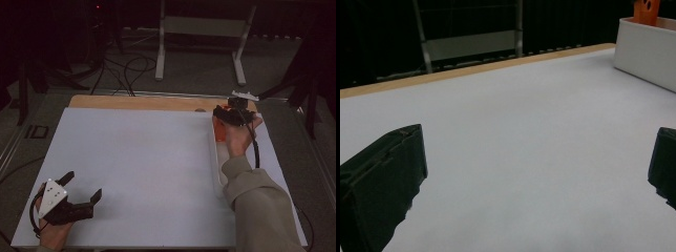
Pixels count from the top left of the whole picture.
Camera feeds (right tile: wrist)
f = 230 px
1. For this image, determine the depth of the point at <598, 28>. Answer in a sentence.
The distance between the lens and the point at <598, 28> is 56.9 inches.
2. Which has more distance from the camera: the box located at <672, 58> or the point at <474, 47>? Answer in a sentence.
Comparing the box located at <672, 58> and the point at <474, 47>, the more distant object is the point at <474, 47>.
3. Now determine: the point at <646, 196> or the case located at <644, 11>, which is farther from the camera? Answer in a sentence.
Measured from the camera, the farther of the point at <646, 196> and the case located at <644, 11> is the case located at <644, 11>.
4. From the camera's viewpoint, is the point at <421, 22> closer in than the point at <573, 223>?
no
